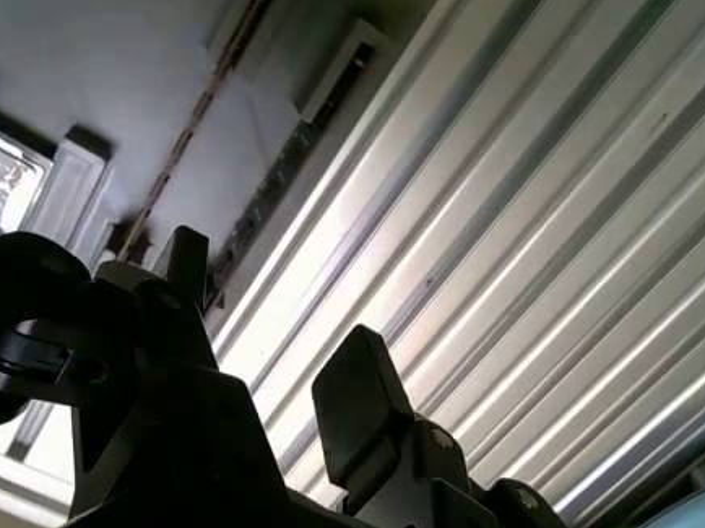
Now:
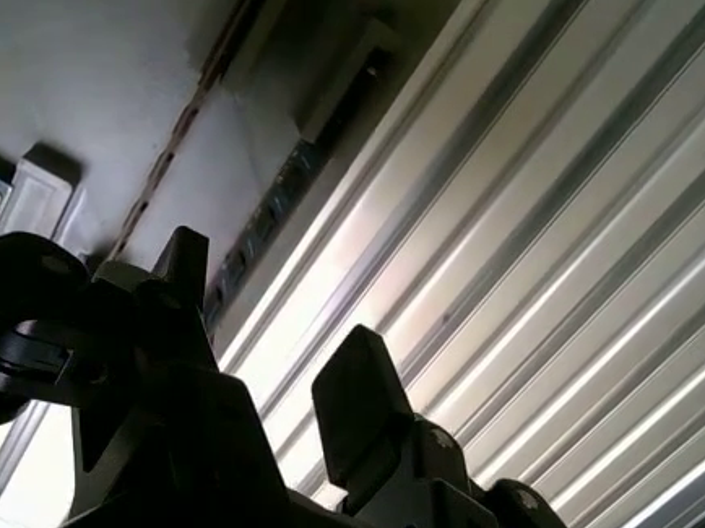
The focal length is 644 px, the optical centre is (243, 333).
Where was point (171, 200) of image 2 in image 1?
[189, 174]
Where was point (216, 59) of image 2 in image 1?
[230, 52]
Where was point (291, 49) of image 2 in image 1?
[292, 44]
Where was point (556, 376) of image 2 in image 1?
[526, 333]
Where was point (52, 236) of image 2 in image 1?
[84, 209]
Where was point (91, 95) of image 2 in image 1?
[122, 83]
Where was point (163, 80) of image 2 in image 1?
[183, 71]
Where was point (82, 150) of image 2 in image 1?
[112, 131]
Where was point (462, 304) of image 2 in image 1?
[441, 268]
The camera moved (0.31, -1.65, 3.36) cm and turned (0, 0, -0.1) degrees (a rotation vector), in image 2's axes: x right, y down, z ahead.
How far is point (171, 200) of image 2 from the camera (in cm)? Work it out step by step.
In image 1: (189, 174)
Lens distortion: small
Corrected for the turn = (189, 174) rotated by (0, 0, 0.1) degrees = (189, 174)
Shift in y = 174 - 200 = -26 px
Pixels from centre = 174 - 333 = -159 px
Depth = (focal length · move down - pixels from centre · move ahead) / shift = (644 · (-1.65) - (-159) · 3.36) / (-26) = (-1062.6 - (-534.24)) / (-26) = -528.36 / (-26) = 20.3 cm
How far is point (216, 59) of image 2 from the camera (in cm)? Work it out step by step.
In image 1: (230, 52)
Lens distortion: small
Corrected for the turn = (230, 52) rotated by (0, 0, 0.1) degrees = (230, 52)
Shift in x = 230 - 216 = 14 px
Pixels from centre = 230 - 243 = -13 px
Depth = (focal length · move right - pixels from centre · move ahead) / shift = (644 · 0.31 - (-13) · 3.36) / 14 = (199.64 - (-43.68)) / 14 = 243.32 / 14 = 17.4 cm
